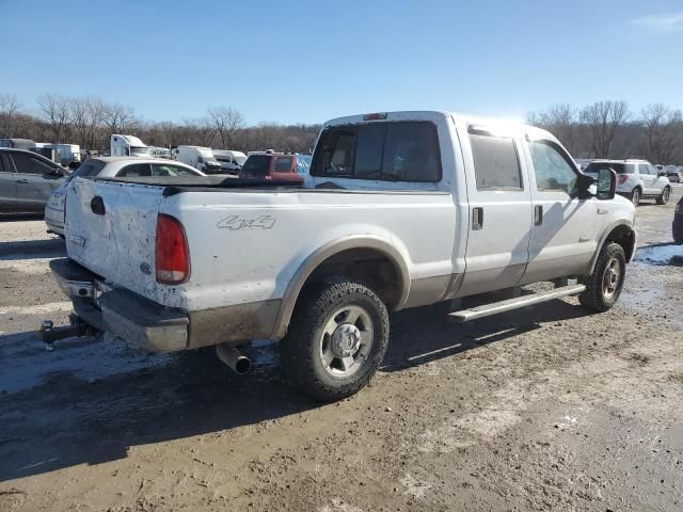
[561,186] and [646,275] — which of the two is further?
[646,275]

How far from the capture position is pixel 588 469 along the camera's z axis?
124 inches

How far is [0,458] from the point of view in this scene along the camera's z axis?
3057mm

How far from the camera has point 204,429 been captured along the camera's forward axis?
349 centimetres

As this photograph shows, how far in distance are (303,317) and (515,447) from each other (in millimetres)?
1566

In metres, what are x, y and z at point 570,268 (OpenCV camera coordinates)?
(2.43, 0.13, 5.76)

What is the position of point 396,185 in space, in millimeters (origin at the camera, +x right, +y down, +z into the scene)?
(491, -634, 4840)

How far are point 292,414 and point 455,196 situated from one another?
6.93 feet

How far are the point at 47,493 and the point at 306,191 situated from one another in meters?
2.21

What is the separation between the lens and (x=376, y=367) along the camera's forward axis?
13.2 ft

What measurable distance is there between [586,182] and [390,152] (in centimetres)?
224

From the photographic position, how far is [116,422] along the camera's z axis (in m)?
3.50

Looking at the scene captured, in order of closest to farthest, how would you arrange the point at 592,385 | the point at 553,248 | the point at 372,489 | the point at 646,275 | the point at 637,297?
1. the point at 372,489
2. the point at 592,385
3. the point at 553,248
4. the point at 637,297
5. the point at 646,275

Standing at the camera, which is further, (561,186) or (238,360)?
(561,186)

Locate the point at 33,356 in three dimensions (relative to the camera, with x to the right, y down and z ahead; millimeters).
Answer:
(-2578, 844, 4535)

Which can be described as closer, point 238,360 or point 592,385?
point 238,360

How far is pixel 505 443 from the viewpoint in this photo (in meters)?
3.43

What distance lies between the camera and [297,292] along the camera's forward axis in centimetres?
345

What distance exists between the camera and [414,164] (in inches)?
186

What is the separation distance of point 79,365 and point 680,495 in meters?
4.24

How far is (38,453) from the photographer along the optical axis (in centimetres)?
312

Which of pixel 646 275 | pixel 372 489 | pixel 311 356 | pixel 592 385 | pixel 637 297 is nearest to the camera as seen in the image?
pixel 372 489

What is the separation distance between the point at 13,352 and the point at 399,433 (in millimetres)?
3364
